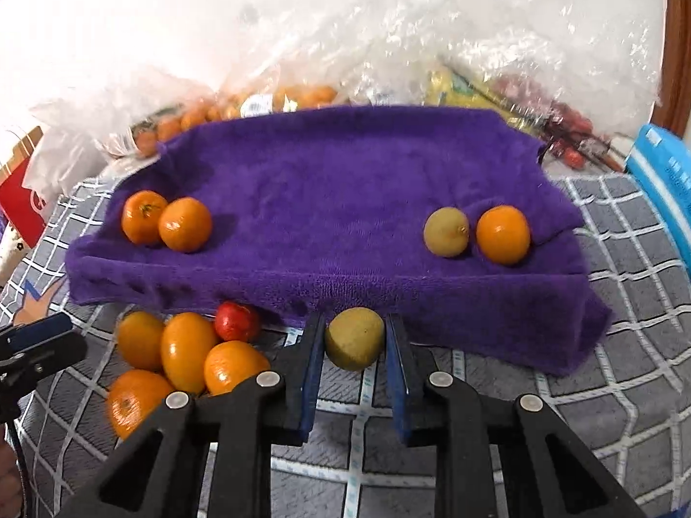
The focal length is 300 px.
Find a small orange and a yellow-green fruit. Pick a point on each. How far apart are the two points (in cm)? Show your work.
Small orange: pixel (233, 362), depth ≈ 11.6 cm
Yellow-green fruit: pixel (355, 333), depth ≈ 11.0 cm
Difference in the image plane ≈ 5.6 cm
Depth difference = 11.6 - 11.0 = 0.6 cm
Straight-line distance = √(difference in the image plane² + depth difference²) = √(5.6² + 0.6²) = 5.6 cm
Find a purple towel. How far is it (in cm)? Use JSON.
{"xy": [319, 201], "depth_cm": 22.1}
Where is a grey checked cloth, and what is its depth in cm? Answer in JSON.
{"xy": [363, 485], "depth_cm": 9.3}
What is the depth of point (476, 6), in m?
0.21
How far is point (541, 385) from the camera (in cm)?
11.1
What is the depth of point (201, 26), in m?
0.33
